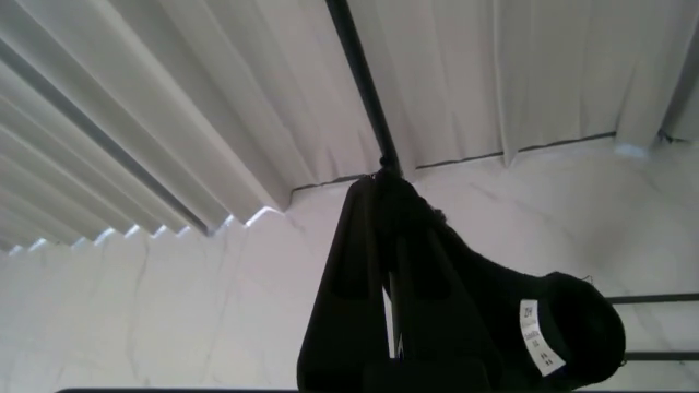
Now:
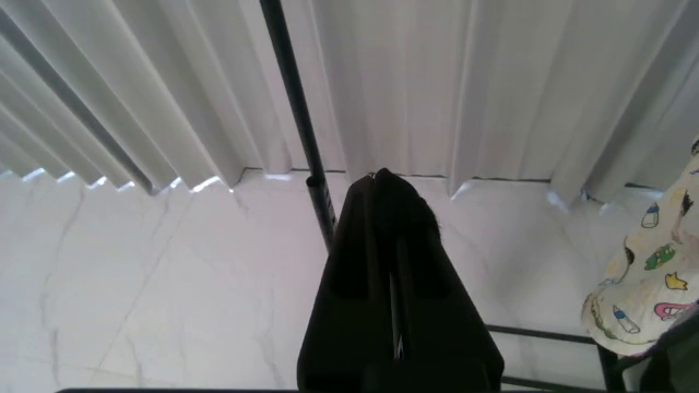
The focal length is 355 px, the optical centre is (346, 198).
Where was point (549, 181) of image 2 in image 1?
[615, 134]
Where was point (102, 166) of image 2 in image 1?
[158, 214]
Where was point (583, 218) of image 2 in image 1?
[670, 164]
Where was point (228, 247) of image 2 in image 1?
[293, 269]
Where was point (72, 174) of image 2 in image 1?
[137, 227]
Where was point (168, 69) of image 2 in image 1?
[206, 105]
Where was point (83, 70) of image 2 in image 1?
[130, 125]
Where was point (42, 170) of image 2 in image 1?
[110, 230]
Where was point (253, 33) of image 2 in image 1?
[279, 50]
